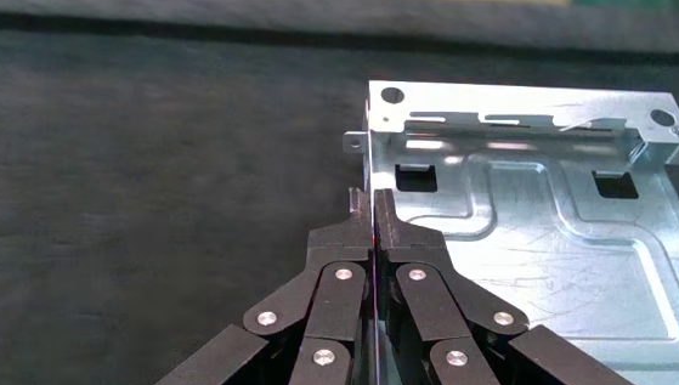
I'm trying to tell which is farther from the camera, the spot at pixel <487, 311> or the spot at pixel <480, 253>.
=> spot at pixel <480, 253>
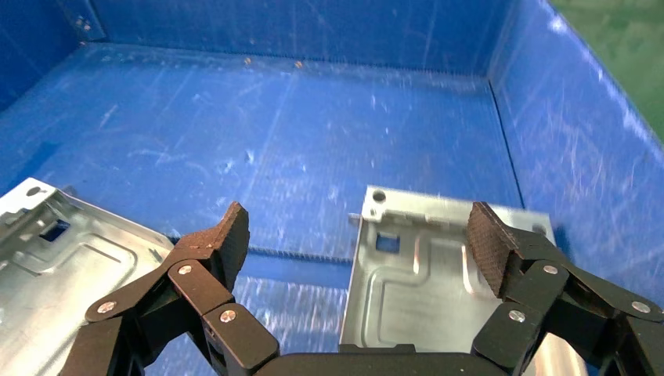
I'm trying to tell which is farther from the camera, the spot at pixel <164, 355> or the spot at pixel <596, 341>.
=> spot at pixel <164, 355>
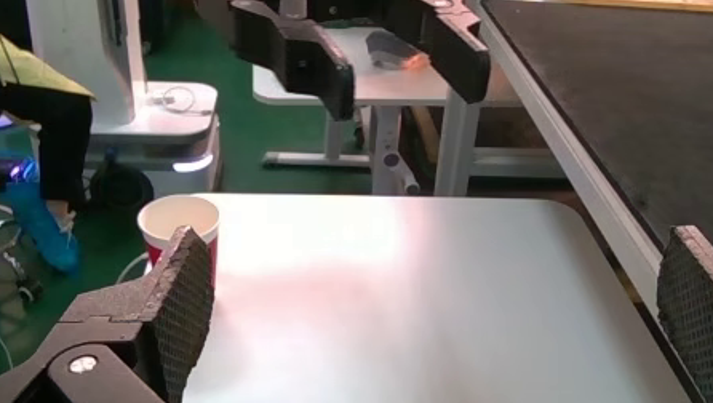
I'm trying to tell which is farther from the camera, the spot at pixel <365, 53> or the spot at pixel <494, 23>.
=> spot at pixel <365, 53>
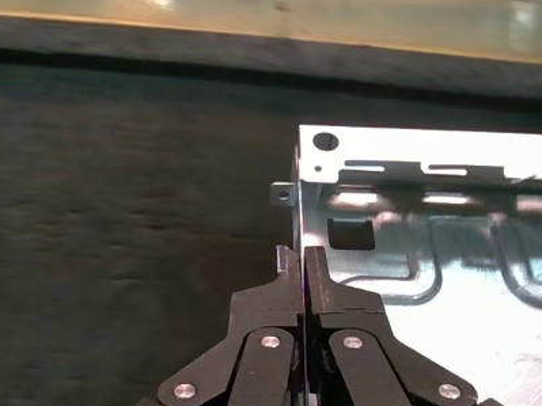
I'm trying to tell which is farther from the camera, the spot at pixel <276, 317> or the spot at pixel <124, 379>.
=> spot at pixel <124, 379>
